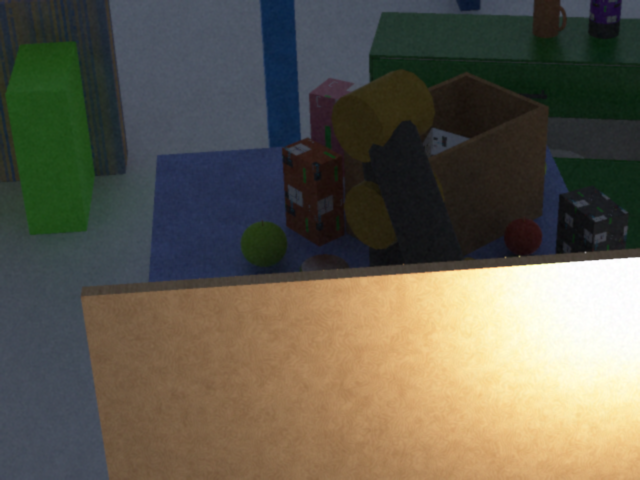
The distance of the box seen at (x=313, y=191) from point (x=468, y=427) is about 0.76 metres.
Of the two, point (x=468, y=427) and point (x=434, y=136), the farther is point (x=434, y=136).
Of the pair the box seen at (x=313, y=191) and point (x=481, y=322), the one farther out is the box seen at (x=313, y=191).
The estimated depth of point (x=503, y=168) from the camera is 2.34 metres.
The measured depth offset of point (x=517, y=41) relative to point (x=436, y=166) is 1.14 metres.
